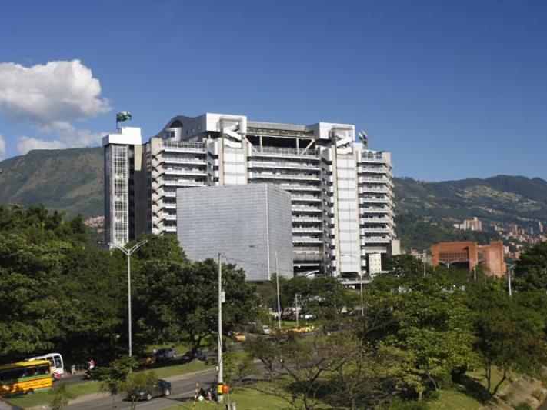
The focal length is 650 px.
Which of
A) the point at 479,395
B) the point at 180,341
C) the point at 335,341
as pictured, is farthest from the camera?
the point at 180,341

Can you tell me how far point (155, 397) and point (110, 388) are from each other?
5.65 meters

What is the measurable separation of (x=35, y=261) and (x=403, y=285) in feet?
95.4

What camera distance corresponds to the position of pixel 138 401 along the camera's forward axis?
4444cm

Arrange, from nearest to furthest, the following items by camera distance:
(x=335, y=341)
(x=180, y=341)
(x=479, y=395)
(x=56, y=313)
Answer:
(x=335, y=341) → (x=56, y=313) → (x=479, y=395) → (x=180, y=341)

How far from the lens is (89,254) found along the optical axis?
6975 centimetres

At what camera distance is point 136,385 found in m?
42.0

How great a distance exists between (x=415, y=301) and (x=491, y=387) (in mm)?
16896

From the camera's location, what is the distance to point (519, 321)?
60.8 metres

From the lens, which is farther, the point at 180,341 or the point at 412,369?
the point at 180,341

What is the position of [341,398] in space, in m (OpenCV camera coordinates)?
(4.35, 12.46, 41.56)

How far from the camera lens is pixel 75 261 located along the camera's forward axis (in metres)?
68.6

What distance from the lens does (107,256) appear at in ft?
237

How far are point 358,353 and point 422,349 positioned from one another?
9.89 meters

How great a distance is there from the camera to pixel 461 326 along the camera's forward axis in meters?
49.5

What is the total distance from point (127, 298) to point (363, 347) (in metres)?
30.2

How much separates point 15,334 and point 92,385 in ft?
36.6

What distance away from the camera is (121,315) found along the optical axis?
6409 centimetres

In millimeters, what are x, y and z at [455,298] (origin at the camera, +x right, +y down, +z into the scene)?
(14499, 7436, 51721)

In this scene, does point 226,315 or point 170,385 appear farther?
point 226,315

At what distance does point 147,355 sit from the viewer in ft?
215

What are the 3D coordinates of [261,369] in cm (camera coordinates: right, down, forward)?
(-109, 1458, 5724)

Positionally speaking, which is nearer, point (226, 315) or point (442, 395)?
point (442, 395)
